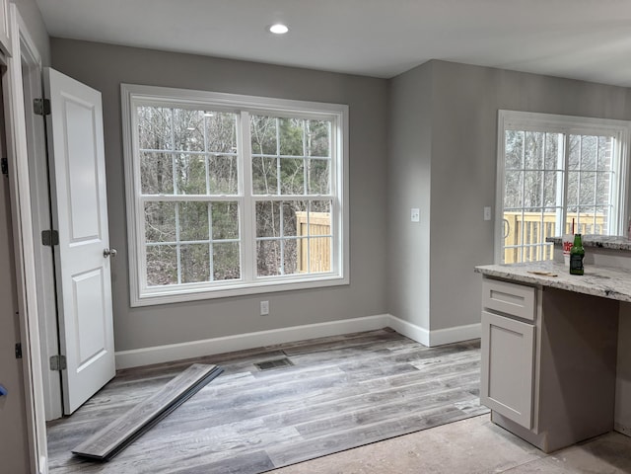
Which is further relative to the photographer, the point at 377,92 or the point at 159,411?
the point at 377,92

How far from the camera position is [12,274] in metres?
1.77

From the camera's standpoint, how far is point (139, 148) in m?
3.40

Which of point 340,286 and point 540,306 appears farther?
point 340,286

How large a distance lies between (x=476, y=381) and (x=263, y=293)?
1850 millimetres

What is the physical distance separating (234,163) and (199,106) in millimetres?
534

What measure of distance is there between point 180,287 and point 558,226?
3.72m

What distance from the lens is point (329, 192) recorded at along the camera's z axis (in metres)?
4.14

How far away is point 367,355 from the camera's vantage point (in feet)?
11.9

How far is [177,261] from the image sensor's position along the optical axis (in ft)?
11.8

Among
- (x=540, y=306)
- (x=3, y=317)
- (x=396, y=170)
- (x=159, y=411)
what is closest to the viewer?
(x=3, y=317)

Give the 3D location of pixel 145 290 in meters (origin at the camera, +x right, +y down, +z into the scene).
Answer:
(-1.36, 0.43, 3.48)

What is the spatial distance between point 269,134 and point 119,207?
1.39 m

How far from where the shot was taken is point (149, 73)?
334cm

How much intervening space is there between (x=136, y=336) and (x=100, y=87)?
1.90m

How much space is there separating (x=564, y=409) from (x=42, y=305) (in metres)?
2.94

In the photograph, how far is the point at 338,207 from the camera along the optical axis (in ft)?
13.5

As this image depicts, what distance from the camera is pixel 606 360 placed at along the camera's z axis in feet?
7.86

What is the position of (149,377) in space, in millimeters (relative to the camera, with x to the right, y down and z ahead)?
(-1231, 1041, 3223)

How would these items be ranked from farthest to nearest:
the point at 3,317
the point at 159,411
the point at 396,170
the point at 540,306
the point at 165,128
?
the point at 396,170, the point at 165,128, the point at 159,411, the point at 540,306, the point at 3,317

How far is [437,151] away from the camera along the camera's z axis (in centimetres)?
371

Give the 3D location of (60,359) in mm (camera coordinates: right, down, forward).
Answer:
(-1545, 744, 2637)

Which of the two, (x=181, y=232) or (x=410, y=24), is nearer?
(x=410, y=24)
